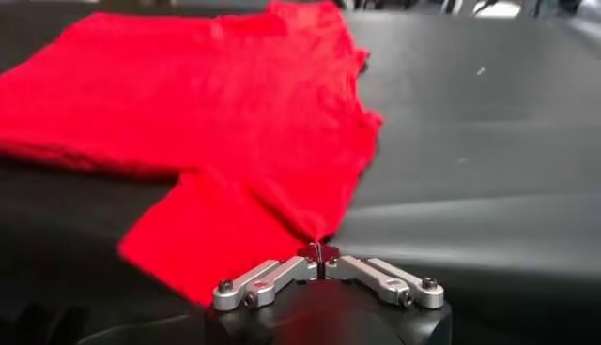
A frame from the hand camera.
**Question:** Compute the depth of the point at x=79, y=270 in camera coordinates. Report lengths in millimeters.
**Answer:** 232 mm

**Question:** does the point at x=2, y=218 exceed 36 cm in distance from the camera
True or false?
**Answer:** false

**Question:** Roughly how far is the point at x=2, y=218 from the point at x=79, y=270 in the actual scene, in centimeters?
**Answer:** 9.1 cm

